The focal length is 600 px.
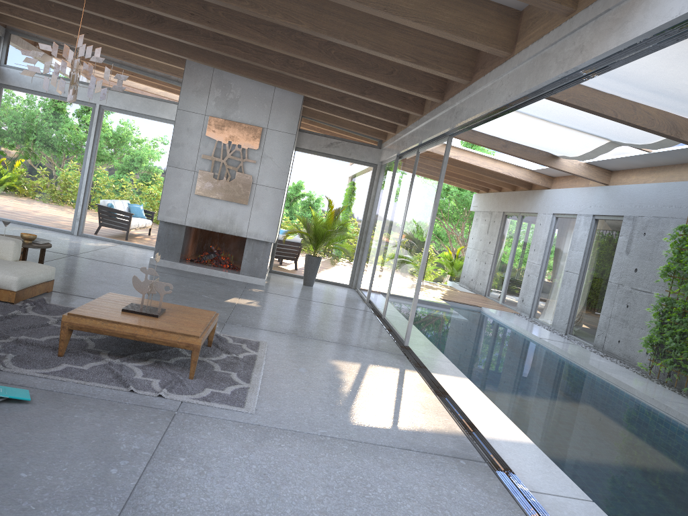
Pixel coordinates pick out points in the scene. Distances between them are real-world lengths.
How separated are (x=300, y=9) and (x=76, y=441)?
467 cm

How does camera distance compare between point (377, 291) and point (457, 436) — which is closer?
point (457, 436)

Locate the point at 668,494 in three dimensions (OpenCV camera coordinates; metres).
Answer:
(2.42, 1.76, 4.43)

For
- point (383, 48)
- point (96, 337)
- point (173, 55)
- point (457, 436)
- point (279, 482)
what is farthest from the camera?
point (173, 55)

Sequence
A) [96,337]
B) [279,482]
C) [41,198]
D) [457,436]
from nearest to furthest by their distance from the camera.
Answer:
[279,482]
[457,436]
[96,337]
[41,198]

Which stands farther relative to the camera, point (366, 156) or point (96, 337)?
point (366, 156)

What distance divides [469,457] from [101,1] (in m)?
7.56

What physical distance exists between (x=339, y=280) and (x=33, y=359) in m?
8.69

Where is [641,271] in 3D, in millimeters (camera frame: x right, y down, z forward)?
(4952, 229, 9925)

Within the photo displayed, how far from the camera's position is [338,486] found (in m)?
3.33

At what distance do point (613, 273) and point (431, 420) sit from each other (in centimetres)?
730

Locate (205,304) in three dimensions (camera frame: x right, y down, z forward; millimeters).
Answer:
(-1787, 604, 7711)

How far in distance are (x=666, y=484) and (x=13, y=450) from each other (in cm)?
455

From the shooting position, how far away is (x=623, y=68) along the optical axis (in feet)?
19.3

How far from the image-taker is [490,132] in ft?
34.0

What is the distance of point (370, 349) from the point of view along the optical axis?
7035 millimetres

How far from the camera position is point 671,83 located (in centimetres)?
588

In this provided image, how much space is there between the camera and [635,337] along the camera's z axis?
9.74m

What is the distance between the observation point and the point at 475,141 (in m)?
11.4

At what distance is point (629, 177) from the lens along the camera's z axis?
11024 mm

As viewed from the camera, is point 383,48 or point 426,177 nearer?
point 383,48

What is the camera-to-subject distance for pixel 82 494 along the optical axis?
2723mm

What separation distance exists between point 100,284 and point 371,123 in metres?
5.58
